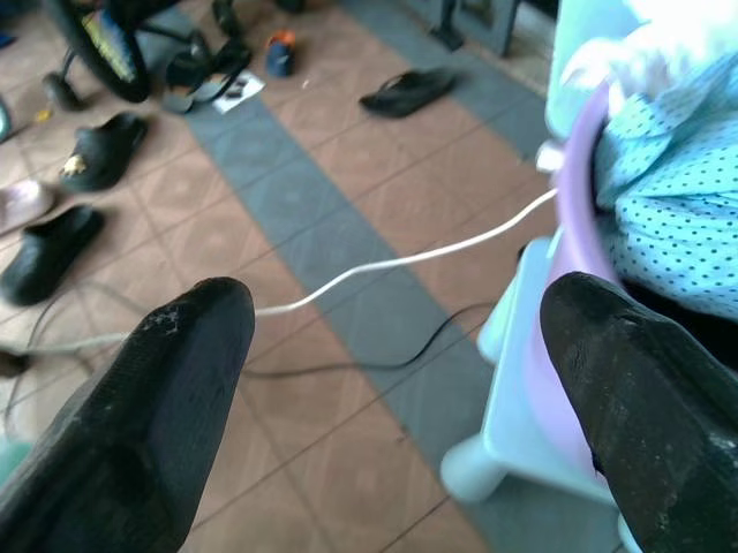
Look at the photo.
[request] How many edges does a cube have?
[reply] 12
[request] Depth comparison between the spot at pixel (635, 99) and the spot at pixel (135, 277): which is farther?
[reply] the spot at pixel (135, 277)
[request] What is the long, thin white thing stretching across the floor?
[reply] A cable
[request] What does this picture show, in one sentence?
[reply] Two dark gripper fingers reach over a tiled floor with scattered footwear and cables, beside a purple container holding fabric.
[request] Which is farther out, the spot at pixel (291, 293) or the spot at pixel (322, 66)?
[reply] the spot at pixel (322, 66)
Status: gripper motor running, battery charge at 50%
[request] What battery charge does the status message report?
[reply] 50%
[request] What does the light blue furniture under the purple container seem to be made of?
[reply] Plastic
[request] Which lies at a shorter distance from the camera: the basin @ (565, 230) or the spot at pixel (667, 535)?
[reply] the spot at pixel (667, 535)
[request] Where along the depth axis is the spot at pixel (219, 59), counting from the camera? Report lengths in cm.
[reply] 120.8 cm
